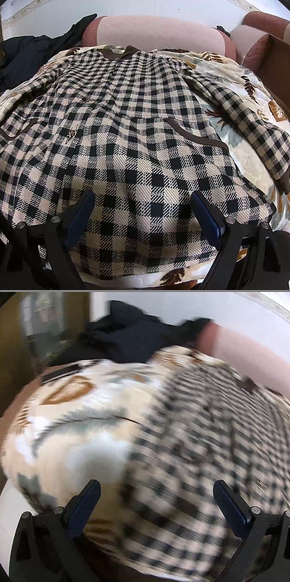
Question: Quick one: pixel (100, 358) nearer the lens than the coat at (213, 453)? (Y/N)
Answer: N

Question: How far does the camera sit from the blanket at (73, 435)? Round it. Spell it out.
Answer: Twenty-two centimetres

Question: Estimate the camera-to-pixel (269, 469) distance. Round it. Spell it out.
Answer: Seventeen centimetres

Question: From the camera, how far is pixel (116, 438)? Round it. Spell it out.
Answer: Twenty-two centimetres

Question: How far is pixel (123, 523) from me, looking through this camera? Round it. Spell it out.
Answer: Thirteen centimetres

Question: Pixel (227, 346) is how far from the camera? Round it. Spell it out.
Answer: Forty-five centimetres

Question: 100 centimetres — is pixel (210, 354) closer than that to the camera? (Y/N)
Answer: Y

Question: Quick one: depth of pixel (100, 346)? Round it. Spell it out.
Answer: Forty-three centimetres

